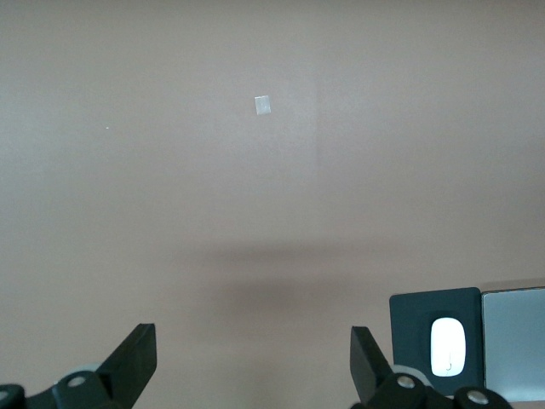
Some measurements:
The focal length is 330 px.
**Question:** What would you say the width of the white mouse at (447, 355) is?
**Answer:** 2.3 in

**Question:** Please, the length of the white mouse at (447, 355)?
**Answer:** 4.3 in

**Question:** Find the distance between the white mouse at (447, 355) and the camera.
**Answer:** 23.1 in

